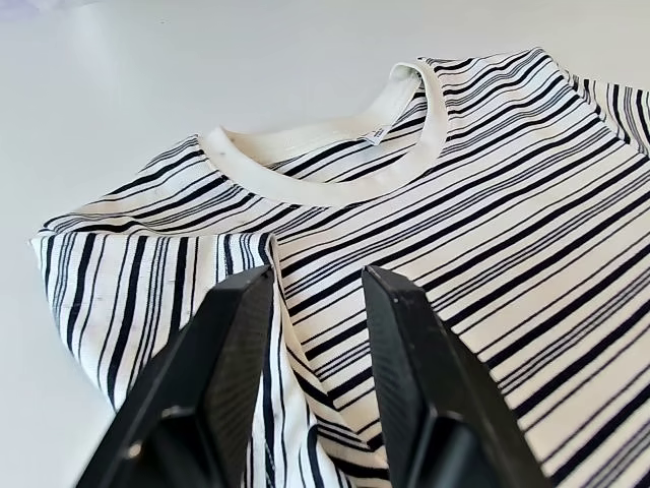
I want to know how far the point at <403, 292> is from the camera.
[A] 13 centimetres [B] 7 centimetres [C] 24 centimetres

B

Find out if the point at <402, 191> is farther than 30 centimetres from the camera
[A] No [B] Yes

A

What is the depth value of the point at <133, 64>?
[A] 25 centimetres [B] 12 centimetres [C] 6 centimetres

A

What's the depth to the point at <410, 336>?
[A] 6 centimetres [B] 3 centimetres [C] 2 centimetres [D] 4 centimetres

A

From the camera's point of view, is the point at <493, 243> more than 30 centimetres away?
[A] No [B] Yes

A

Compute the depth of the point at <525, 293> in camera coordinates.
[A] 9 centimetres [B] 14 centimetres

B

